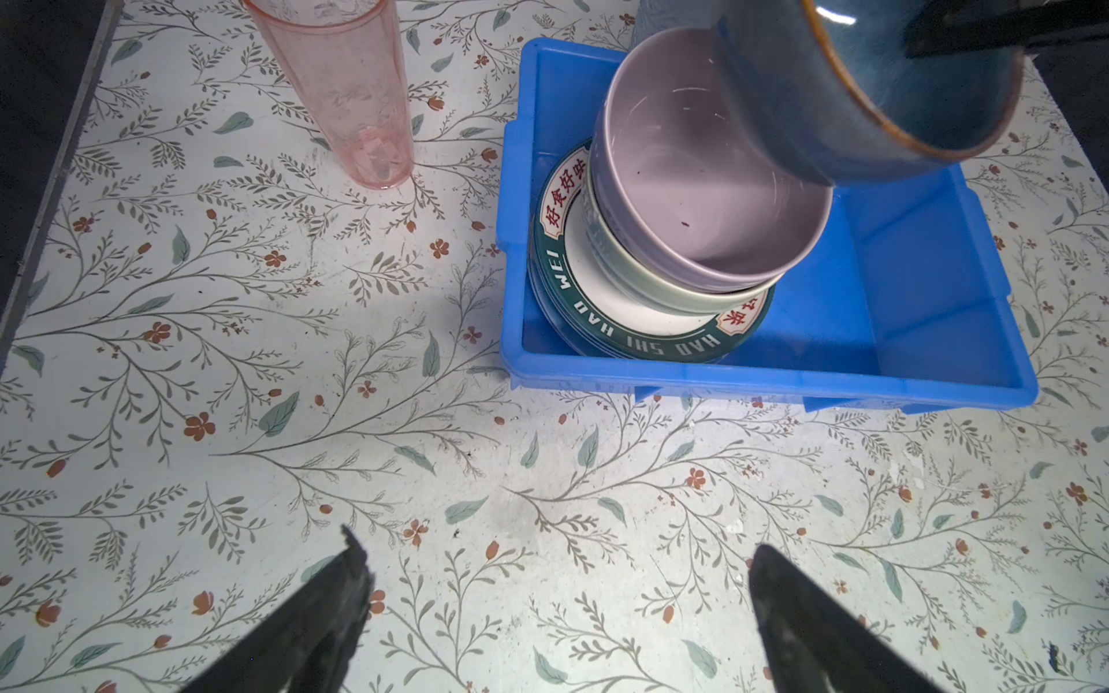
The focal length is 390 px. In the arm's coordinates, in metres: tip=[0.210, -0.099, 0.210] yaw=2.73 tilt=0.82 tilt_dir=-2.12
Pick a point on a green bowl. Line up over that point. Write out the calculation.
Green bowl: at (656, 292)
Spot straight below the gripper: (512, 523)
Offset right in the picture ≈ 0.083 m
Offset up in the picture ≈ 0.130 m
Picture right, in the arm's axes = (cos(yaw), sin(yaw)) = (cos(2.73), sin(2.73)) = (-0.916, 0.400)
Picture up, in the arm's axes = (-sin(yaw), cos(yaw)) = (-0.400, -0.916)
Move = offset right · picture right + offset up · picture up = 0.083 · (-0.916, 0.400) + 0.130 · (-0.400, -0.916) = (-0.128, -0.086) m
Target = tip + move = (0.210, -0.099) + (-0.128, -0.086) = (0.082, -0.185) m
Distance to move = √((-0.128)² + (-0.086)²) = 0.154 m
Lined up to begin with (within 0.02 m)? 0.154 ≥ 0.02, so no
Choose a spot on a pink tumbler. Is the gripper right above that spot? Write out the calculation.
Pink tumbler: at (332, 41)
Spot straight below the gripper: (512, 523)
Offset right in the picture ≈ -0.114 m
Offset up in the picture ≈ 0.242 m
Picture right, in the arm's axes = (cos(yaw), sin(yaw)) = (cos(2.73), sin(2.73)) = (-0.916, 0.400)
Picture up, in the arm's axes = (-sin(yaw), cos(yaw)) = (-0.400, -0.916)
Move = offset right · picture right + offset up · picture up = -0.114 · (-0.916, 0.400) + 0.242 · (-0.400, -0.916) = (0.008, -0.267) m
Target = tip + move = (0.210, -0.099) + (0.008, -0.267) = (0.218, -0.366) m
Distance to move = √(0.008² + (-0.267)²) = 0.267 m
Lined up (within 0.02 m)? 0.267 ≥ 0.02, so no
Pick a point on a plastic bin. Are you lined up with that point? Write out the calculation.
Plastic bin: at (887, 328)
Spot straight below the gripper: (512, 523)
Offset right in the picture ≈ 0.337 m
Offset up in the picture ≈ 0.149 m
Picture right, in the arm's axes = (cos(yaw), sin(yaw)) = (cos(2.73), sin(2.73)) = (-0.916, 0.400)
Picture up, in the arm's axes = (-sin(yaw), cos(yaw)) = (-0.400, -0.916)
Move = offset right · picture right + offset up · picture up = 0.337 · (-0.916, 0.400) + 0.149 · (-0.400, -0.916) = (-0.368, -0.002) m
Target = tip + move = (0.210, -0.099) + (-0.368, -0.002) = (-0.158, -0.101) m
Distance to move = √((-0.368)² + (-0.002)²) = 0.368 m
Lined up (within 0.02 m)? 0.368 ≥ 0.02, so no
